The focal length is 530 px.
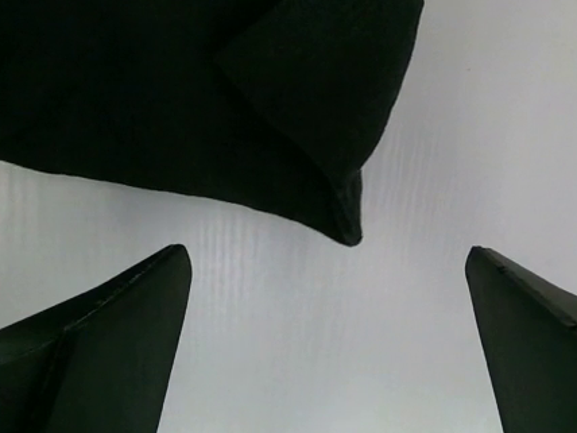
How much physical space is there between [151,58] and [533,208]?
0.196m

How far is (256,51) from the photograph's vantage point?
188 millimetres

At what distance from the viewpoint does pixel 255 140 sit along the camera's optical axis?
0.203 metres

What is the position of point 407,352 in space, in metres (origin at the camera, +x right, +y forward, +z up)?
(0.060, 0.262, -0.068)

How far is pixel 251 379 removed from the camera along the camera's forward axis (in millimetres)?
239

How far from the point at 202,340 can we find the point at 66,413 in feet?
0.465

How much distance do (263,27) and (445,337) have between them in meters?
0.177

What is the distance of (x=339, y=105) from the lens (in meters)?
0.192

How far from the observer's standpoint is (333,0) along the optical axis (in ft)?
0.622

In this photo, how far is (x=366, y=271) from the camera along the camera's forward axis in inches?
9.50

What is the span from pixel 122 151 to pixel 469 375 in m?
0.210

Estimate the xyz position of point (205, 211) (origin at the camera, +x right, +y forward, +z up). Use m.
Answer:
(-0.032, 0.211, 0.002)

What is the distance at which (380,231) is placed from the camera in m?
0.238

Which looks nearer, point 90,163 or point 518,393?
point 518,393

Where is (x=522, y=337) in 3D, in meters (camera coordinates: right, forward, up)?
(0.049, 0.107, -0.025)

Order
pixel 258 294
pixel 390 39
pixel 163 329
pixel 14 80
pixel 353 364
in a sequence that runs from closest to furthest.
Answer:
pixel 163 329 < pixel 14 80 < pixel 390 39 < pixel 258 294 < pixel 353 364

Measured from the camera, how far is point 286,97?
7.52 inches

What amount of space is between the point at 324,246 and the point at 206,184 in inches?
2.34

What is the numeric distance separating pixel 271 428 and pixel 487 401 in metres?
0.126

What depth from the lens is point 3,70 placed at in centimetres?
17.2

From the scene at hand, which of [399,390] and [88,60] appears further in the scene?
[399,390]

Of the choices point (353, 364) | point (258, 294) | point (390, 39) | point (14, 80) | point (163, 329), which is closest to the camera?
point (163, 329)

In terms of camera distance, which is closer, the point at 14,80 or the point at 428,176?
the point at 14,80
